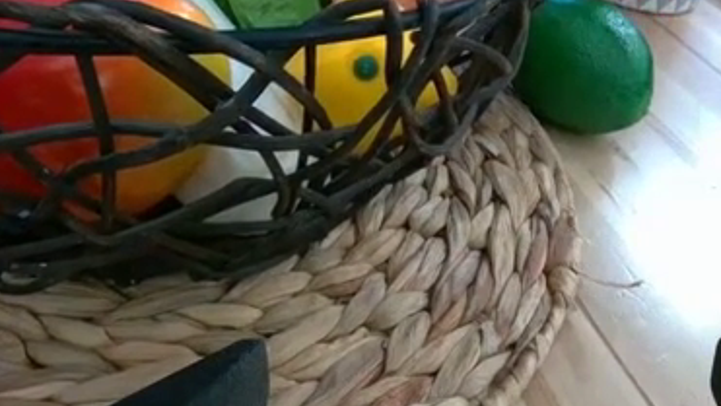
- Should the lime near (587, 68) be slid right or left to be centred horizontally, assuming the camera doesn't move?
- Left.
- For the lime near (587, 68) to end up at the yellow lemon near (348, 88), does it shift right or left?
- Left.
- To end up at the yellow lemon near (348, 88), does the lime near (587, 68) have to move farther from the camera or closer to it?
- Closer.
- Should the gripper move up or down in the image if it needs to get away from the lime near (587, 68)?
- Down.
